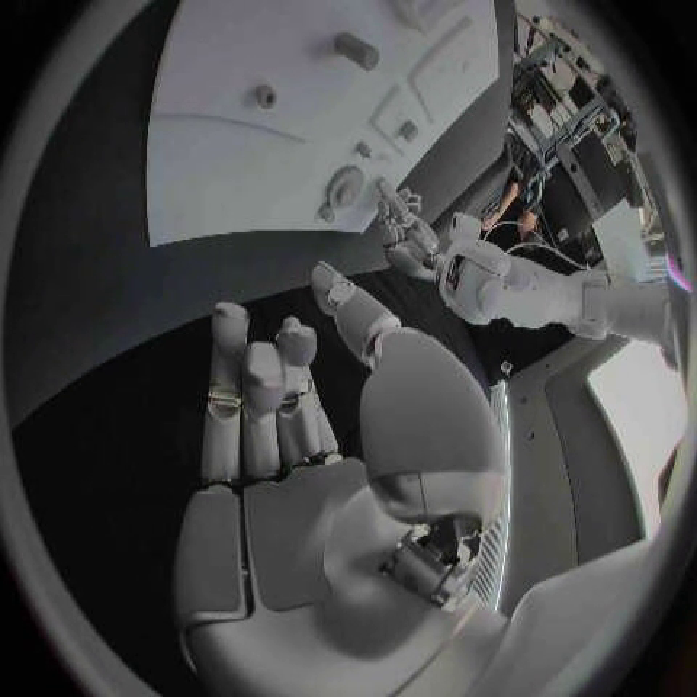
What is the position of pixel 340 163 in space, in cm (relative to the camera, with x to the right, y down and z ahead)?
(-0.2, -18.8, 21.0)

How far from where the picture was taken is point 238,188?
15.7cm

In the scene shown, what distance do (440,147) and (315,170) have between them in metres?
0.285

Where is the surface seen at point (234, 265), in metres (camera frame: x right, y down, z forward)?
(-0.154, -0.094, 0.249)

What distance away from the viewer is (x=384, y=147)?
0.221 m

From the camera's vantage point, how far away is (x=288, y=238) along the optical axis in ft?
0.936

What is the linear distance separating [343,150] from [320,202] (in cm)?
7.2

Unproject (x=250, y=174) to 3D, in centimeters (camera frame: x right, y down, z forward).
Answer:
(-9.0, -13.6, 15.4)

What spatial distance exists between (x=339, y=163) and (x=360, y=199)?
0.340 feet

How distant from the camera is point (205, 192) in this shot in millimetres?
134

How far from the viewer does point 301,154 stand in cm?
16.9

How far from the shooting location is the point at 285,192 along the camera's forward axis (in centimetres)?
20.2

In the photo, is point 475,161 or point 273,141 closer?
point 273,141

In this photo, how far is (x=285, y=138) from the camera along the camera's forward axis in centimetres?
14.2

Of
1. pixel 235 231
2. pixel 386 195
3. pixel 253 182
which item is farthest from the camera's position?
pixel 386 195

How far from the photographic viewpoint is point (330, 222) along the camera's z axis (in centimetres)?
28.3

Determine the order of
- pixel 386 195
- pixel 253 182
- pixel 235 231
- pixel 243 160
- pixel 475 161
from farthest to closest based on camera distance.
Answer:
pixel 475 161 → pixel 386 195 → pixel 235 231 → pixel 253 182 → pixel 243 160

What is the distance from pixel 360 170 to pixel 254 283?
228mm

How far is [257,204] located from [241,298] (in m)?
0.174

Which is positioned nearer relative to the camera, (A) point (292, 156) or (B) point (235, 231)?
(A) point (292, 156)

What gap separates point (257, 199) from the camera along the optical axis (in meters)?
0.185

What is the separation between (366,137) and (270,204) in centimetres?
13.7
